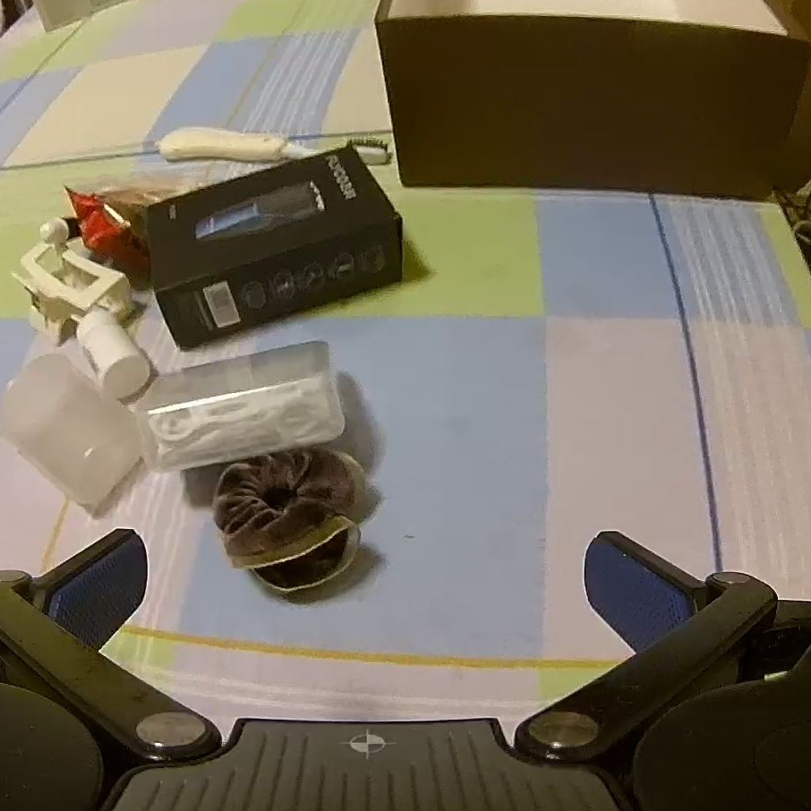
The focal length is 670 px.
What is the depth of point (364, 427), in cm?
31.0
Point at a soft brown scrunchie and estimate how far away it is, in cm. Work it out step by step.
Pixel: (280, 509)
Endpoints: (288, 451), (288, 590)
Span in pixels = 590 - 451 = 139 px
Physical span ~ 5.6 cm
Distance from the camera = focal length * physical span / span in pixels = 670 * 5.6 / 139 = 27.0 cm
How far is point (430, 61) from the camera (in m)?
0.335
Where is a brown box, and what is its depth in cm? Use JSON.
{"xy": [569, 37], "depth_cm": 30.8}
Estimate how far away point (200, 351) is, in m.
0.350
